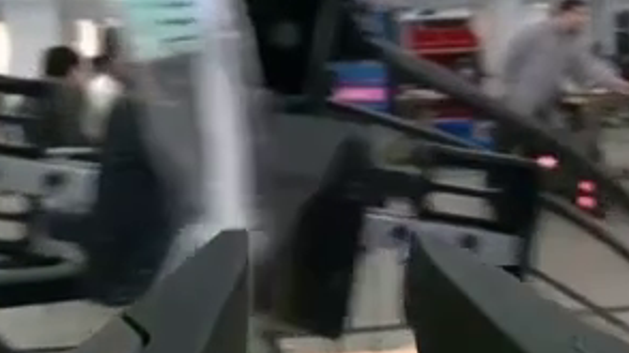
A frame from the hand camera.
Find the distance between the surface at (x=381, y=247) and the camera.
Estimated at 21.3 centimeters.
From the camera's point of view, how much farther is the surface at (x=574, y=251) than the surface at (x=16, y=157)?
Roughly 401.8 centimeters farther from the camera.
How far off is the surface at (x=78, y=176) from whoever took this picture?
Around 20.5 centimeters.
